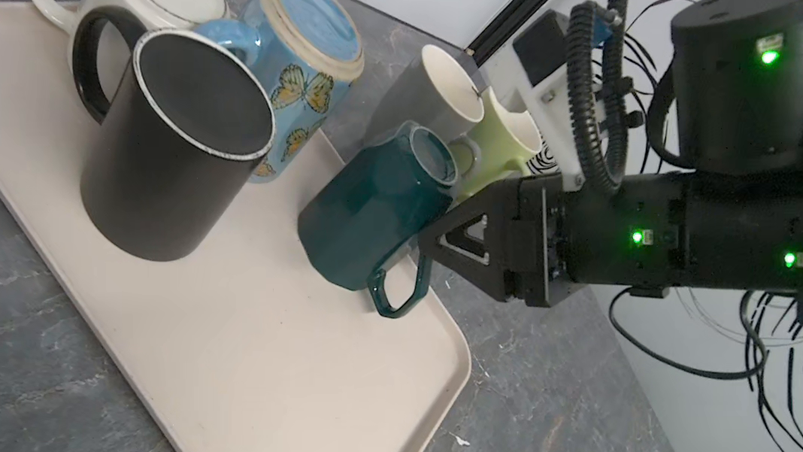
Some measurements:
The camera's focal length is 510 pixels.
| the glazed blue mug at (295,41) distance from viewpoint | 305 mm |
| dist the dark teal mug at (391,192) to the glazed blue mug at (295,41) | 106 mm |
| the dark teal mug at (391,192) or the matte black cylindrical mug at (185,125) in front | the matte black cylindrical mug |
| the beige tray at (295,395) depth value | 333 mm |
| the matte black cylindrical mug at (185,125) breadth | 95 mm |
